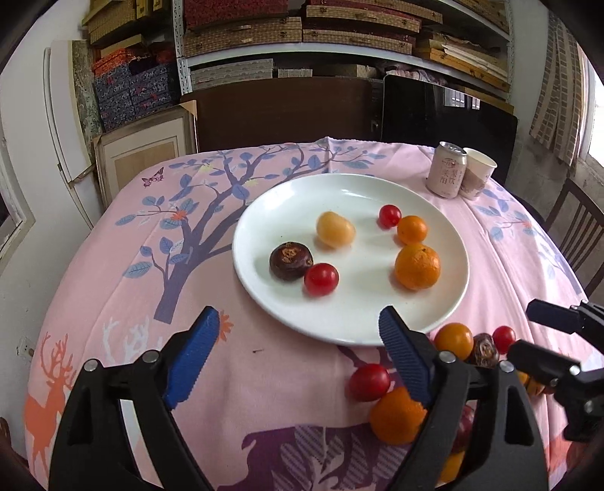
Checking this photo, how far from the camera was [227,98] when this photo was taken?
33.61 inches

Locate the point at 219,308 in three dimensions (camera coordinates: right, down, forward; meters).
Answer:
(-0.075, 0.057, 0.207)

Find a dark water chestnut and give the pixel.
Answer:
(291, 260)

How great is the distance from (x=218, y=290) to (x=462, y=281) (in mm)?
243

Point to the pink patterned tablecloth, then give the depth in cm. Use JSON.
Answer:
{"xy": [188, 264], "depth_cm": 24.8}

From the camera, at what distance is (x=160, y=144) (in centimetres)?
88.2

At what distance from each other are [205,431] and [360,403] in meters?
0.12

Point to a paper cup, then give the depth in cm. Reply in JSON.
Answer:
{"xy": [477, 172], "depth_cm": 30.4}

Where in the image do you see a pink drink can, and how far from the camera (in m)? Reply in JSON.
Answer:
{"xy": [447, 169], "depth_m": 0.314}

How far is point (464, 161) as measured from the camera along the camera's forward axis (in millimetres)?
299

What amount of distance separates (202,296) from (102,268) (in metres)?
0.18

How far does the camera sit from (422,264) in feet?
0.61

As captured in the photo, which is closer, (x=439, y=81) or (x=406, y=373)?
(x=406, y=373)

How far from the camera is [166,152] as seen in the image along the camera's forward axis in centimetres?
90.5

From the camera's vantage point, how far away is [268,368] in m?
0.17

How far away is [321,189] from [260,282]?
172mm

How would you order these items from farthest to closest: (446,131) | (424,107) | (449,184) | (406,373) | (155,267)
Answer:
(446,131) → (424,107) → (449,184) → (155,267) → (406,373)

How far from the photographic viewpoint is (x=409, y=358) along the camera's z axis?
0.08 meters

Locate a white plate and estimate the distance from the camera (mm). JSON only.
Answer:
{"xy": [339, 200], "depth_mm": 316}

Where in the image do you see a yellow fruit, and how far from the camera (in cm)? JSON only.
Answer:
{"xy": [335, 228], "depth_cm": 23.6}

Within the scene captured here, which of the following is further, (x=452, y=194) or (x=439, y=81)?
(x=439, y=81)

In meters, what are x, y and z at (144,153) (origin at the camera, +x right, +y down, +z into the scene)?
(-0.759, -0.469, 0.888)

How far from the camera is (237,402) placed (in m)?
0.15
